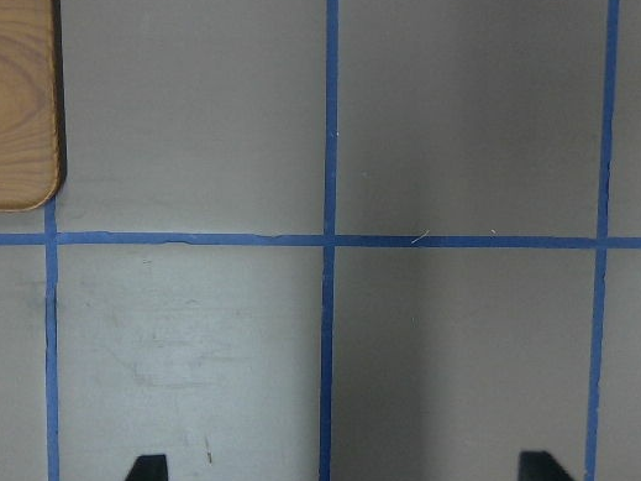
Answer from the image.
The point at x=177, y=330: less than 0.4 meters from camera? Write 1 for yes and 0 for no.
0
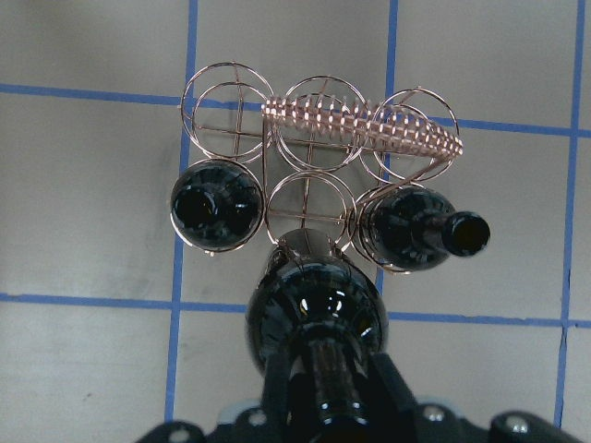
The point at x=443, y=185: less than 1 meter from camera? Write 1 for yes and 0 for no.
1
